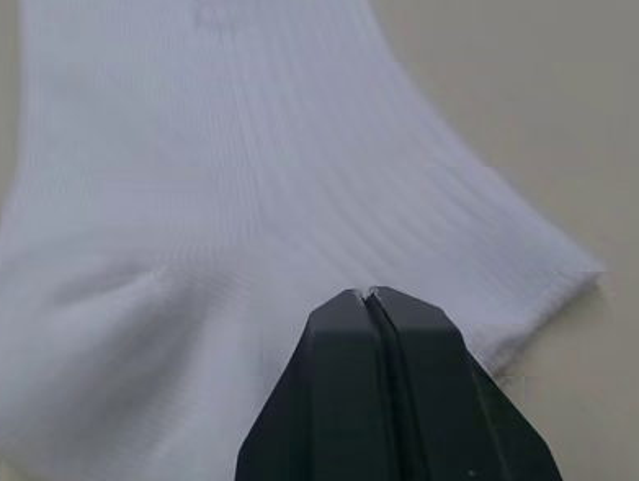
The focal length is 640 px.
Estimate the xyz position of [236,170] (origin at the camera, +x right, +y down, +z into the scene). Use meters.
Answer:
(-0.015, -0.013, 0.116)

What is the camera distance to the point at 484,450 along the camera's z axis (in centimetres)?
6.1

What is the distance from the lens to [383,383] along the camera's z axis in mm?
70

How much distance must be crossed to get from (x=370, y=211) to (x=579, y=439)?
0.049m

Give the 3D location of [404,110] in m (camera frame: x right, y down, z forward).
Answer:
(0.017, -0.025, 0.125)

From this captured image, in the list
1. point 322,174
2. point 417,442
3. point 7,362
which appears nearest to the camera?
point 417,442

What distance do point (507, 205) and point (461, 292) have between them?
0.066 feet

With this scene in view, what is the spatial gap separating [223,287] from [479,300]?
0.042 metres

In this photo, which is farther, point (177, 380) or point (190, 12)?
point (190, 12)

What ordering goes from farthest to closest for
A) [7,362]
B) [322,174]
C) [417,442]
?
[322,174], [7,362], [417,442]

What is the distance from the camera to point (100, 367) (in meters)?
0.086

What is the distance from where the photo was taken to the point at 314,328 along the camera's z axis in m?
0.076

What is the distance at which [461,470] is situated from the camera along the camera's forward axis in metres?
0.060

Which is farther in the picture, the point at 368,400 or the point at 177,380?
the point at 177,380

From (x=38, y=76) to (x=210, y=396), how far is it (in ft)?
0.253

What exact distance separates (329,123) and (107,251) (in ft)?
0.165

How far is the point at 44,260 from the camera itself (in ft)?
0.303

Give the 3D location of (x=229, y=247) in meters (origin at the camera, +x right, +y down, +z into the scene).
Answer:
(-0.015, 0.001, 0.106)

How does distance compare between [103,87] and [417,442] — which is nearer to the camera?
[417,442]

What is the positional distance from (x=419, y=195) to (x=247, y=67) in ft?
0.148

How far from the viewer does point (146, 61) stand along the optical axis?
0.425 ft

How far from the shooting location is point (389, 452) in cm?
6.3

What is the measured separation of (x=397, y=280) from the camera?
0.351 ft
